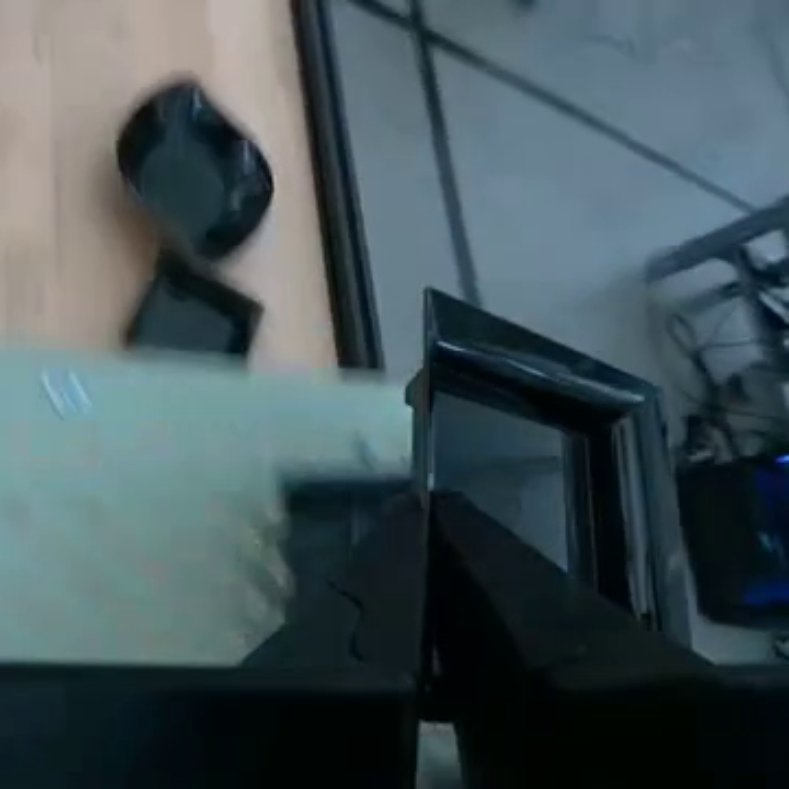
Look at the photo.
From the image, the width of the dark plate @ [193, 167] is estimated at 8.2 cm.
